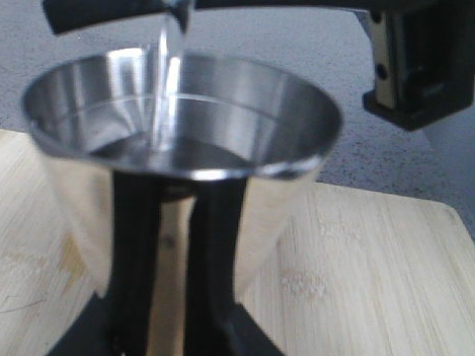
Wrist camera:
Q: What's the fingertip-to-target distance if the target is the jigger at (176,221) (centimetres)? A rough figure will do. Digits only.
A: 7
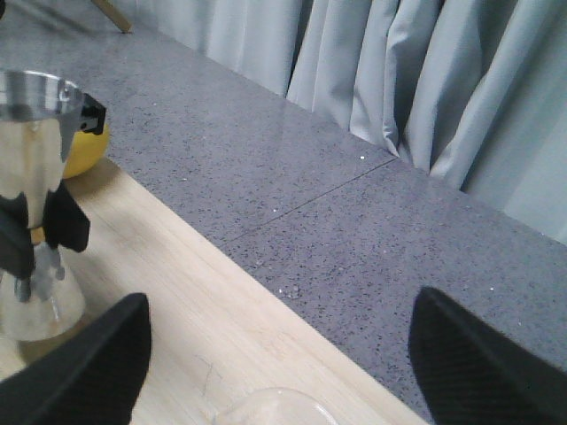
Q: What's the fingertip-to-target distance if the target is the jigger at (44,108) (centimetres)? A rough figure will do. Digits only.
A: 13
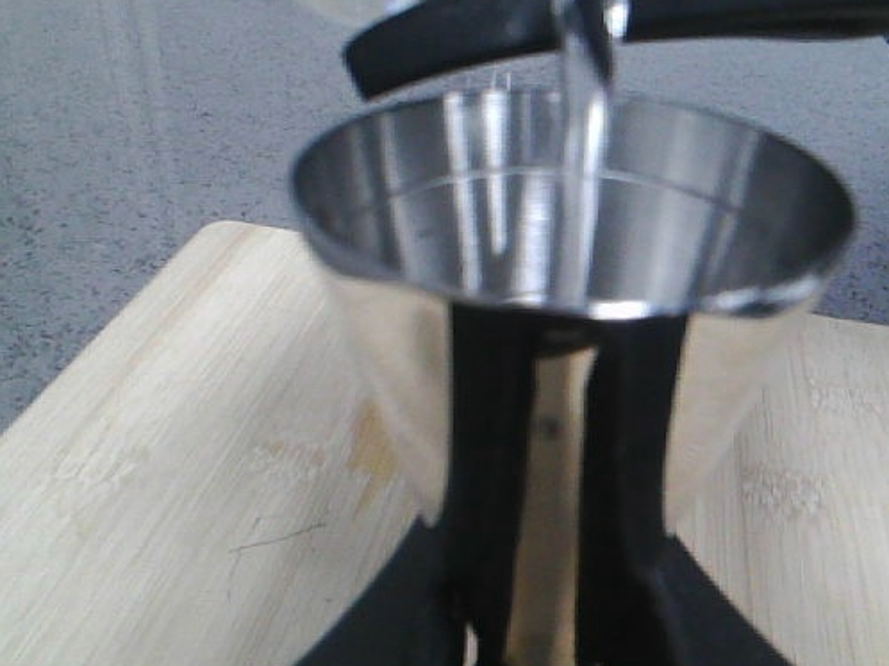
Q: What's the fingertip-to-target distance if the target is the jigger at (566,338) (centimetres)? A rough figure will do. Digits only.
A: 7
